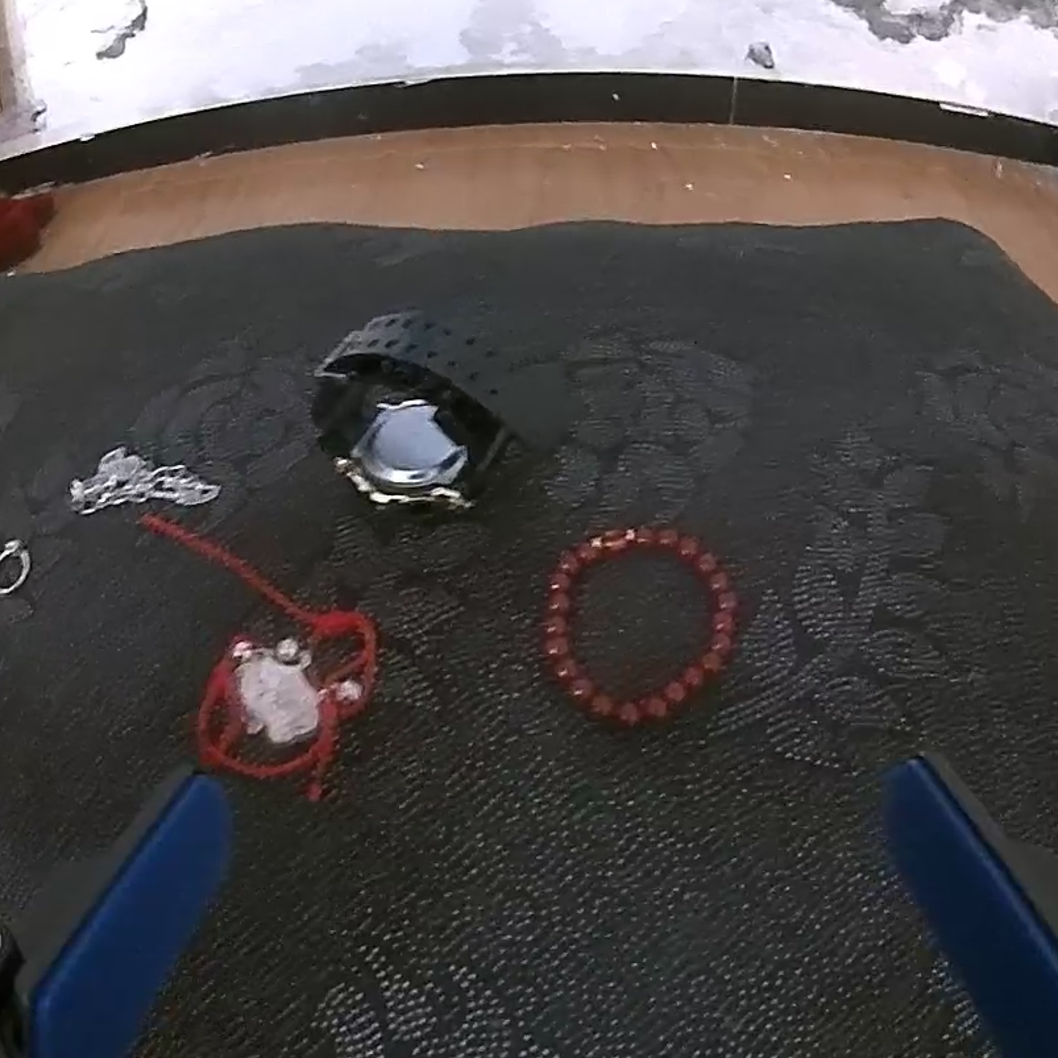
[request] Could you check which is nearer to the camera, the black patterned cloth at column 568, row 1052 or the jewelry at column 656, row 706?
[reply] The black patterned cloth.
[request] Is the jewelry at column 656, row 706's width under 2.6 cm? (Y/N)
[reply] N.
